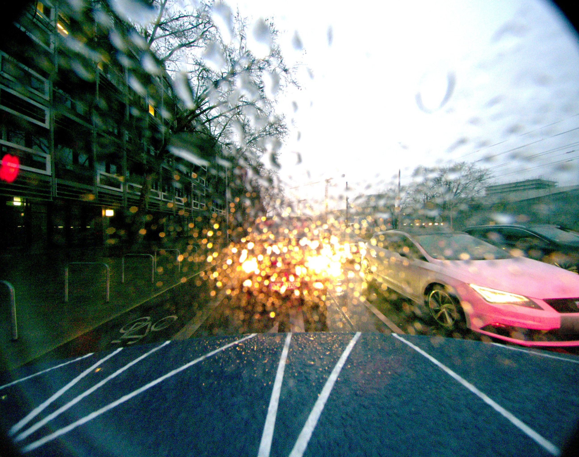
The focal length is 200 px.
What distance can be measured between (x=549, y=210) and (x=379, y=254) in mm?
40113

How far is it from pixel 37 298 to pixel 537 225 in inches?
2175

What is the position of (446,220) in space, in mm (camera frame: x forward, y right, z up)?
(64841, 49665, 3416)

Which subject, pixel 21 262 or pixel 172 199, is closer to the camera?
pixel 21 262

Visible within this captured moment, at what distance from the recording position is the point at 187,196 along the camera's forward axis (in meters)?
29.8

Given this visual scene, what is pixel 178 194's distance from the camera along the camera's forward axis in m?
27.1

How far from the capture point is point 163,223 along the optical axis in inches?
916

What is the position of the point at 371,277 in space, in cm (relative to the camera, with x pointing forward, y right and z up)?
(530, 210, -122)

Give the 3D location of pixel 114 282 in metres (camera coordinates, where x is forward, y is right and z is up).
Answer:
(6.42, -5.56, -1.65)

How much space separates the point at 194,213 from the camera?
29175 millimetres

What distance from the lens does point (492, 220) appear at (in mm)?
41437

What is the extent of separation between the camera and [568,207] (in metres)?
29.9

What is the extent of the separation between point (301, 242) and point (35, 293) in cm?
710

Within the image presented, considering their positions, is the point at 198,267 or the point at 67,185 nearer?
the point at 198,267

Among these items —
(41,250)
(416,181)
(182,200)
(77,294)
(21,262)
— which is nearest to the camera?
(77,294)

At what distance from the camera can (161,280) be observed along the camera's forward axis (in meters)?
6.75

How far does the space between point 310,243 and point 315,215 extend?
59.2m

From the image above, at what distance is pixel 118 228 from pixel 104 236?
5.66m

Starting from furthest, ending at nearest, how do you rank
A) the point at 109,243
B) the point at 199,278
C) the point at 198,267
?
the point at 109,243 > the point at 198,267 > the point at 199,278

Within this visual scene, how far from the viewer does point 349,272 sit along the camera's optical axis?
31.2ft

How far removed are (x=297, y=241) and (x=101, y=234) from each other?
18.2 metres

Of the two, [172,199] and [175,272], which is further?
[172,199]

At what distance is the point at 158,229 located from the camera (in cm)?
2326
